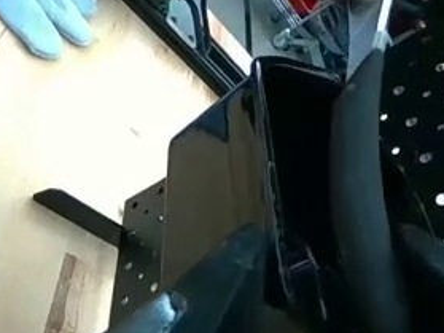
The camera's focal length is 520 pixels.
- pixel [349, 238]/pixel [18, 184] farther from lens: pixel [18, 184]
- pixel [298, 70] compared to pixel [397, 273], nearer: pixel [397, 273]
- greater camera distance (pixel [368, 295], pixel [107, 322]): pixel [107, 322]
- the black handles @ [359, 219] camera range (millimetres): 91
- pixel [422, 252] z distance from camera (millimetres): 87
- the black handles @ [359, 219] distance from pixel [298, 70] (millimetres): 69
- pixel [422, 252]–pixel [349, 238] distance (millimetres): 13
